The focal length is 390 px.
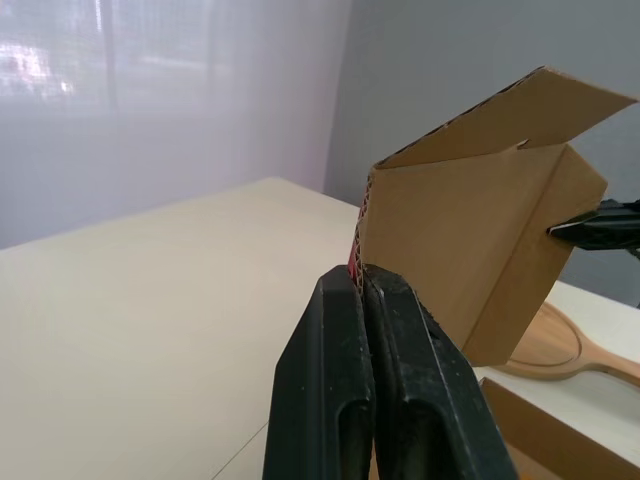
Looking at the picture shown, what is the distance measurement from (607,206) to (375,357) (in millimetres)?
279

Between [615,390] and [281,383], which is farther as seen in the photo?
[615,390]

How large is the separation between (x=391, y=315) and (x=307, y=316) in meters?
0.015

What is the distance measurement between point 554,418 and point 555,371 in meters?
0.136

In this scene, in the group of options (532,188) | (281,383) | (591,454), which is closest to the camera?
(281,383)

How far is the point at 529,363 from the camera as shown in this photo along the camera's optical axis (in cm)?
41.2

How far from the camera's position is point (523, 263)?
0.274 meters

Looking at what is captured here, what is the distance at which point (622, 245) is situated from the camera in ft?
0.848

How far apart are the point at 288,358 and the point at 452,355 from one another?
27 millimetres

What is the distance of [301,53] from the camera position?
802 millimetres

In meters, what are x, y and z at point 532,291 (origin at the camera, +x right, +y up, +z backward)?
(0.149, -0.035, -0.280)

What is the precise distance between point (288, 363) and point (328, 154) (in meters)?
0.928

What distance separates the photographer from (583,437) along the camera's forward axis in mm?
282

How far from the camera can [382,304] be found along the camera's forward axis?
0.235 ft

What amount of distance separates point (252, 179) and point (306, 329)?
0.769 m

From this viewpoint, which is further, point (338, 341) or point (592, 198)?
point (592, 198)

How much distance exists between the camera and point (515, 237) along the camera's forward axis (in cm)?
26.1

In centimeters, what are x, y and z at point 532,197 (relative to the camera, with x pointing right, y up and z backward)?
(12.9, 2.7, -24.1)

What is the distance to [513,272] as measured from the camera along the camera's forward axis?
27.4cm

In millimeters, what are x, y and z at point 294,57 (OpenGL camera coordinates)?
(-55, 371, -794)

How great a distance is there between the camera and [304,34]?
0.792m

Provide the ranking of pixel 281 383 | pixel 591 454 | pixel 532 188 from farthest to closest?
1. pixel 591 454
2. pixel 532 188
3. pixel 281 383
